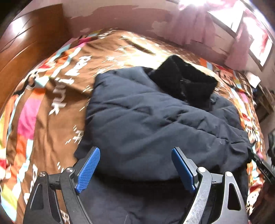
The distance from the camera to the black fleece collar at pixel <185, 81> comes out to 0.315 metres.
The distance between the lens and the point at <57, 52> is 0.455 metres.
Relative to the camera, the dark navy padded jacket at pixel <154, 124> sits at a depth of 0.174 metres.
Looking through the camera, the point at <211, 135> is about 0.175 metres away.
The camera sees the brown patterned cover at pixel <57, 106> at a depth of 0.282 metres.
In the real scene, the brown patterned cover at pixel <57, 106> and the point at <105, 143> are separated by 0.264 metres, point to point.
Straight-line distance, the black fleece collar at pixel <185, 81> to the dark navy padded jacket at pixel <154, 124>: 0.241 metres.
